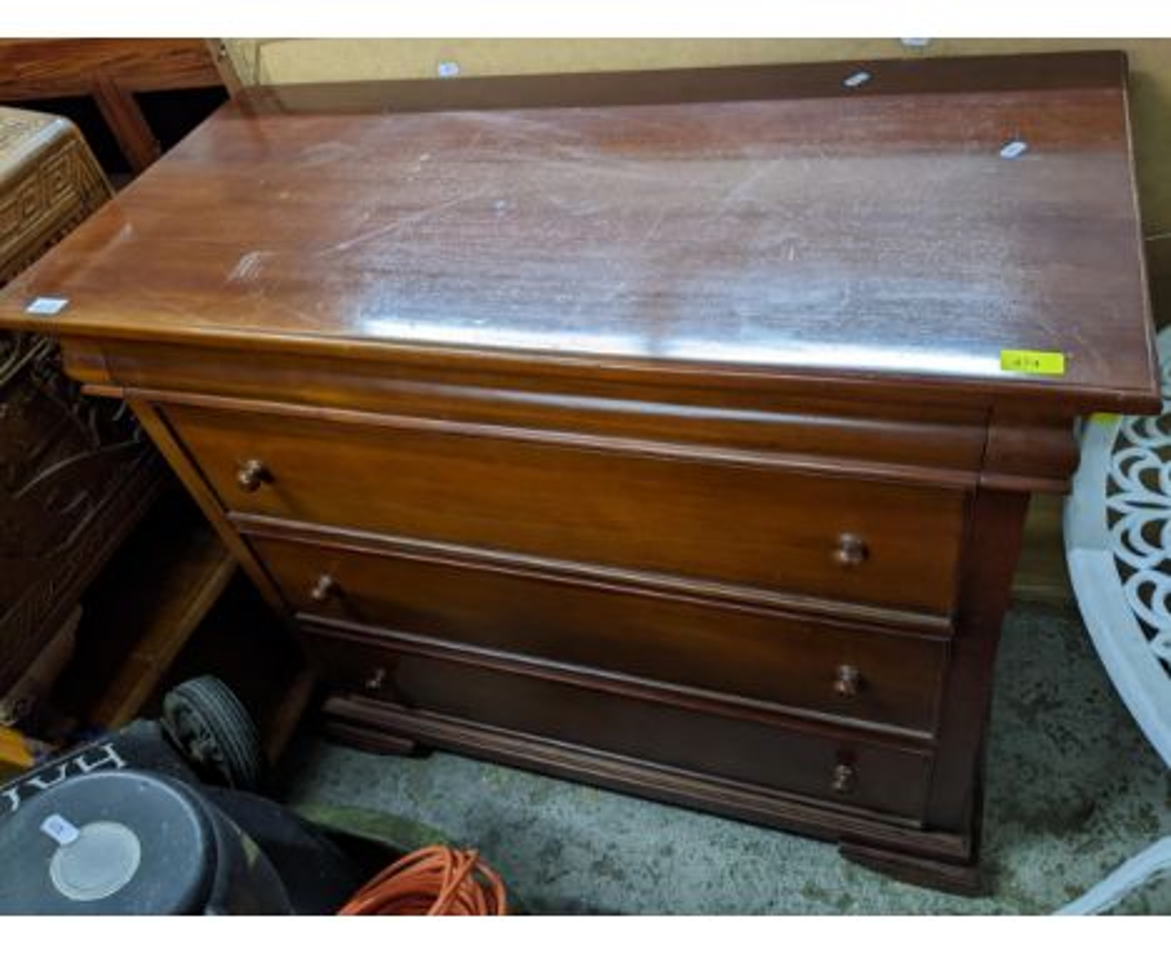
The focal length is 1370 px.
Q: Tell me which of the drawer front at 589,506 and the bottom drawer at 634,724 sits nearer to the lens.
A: The drawer front.
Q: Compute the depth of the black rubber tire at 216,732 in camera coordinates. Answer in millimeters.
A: 1811 mm.
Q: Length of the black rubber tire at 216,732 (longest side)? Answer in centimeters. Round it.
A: 17 cm.
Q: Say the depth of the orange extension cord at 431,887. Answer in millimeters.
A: 1686 mm.
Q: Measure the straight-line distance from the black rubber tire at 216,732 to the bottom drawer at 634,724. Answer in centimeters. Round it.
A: 56 cm.
